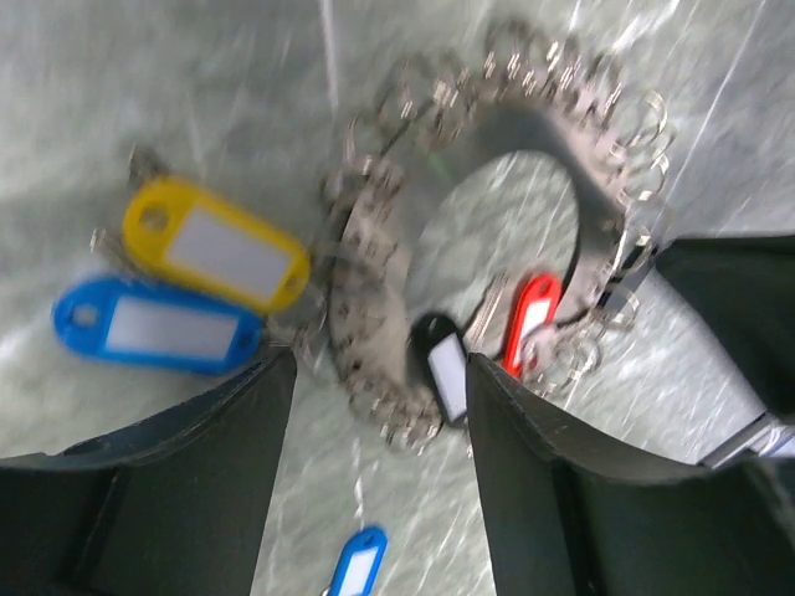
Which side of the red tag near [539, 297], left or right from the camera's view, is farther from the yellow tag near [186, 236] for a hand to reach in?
right
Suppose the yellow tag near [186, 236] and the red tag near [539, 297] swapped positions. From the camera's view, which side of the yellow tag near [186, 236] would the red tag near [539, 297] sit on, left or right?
left
